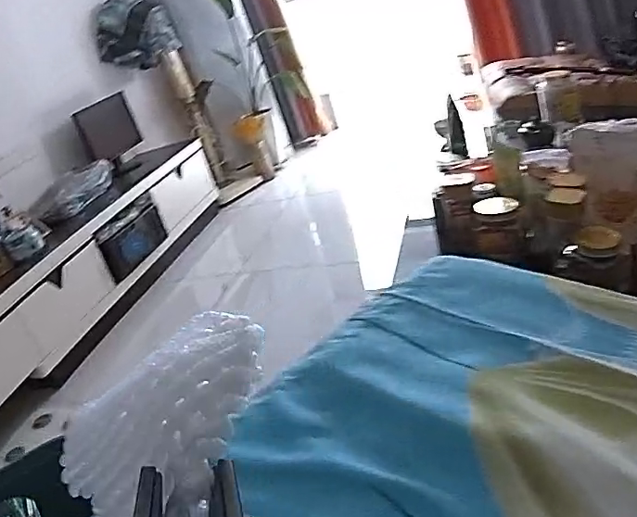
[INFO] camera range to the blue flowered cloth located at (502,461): 0.239 m.
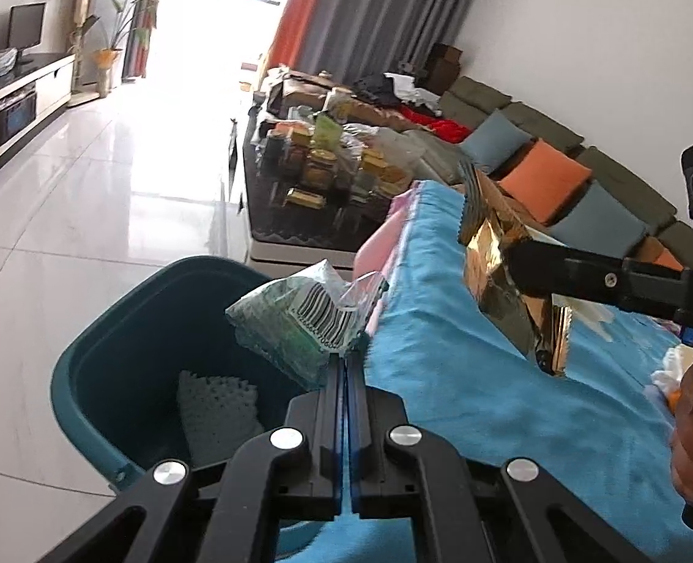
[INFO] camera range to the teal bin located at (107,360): 0.217 m.
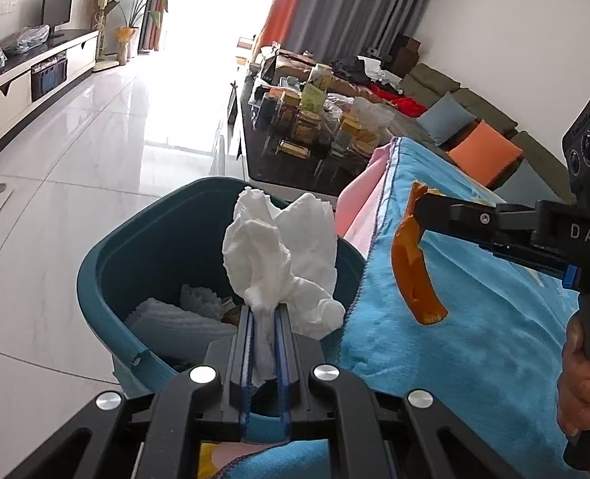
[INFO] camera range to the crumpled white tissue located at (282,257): 0.132 m.
